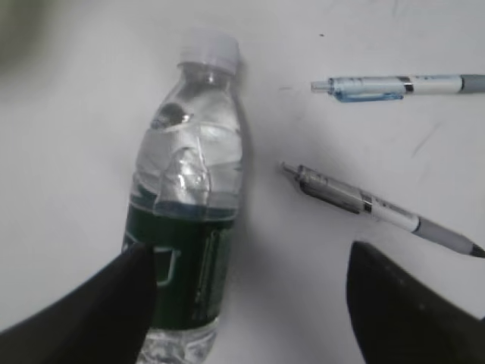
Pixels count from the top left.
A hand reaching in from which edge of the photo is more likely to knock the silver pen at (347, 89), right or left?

Right.

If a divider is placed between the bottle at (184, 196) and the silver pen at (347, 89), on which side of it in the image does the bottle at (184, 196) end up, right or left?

Left.

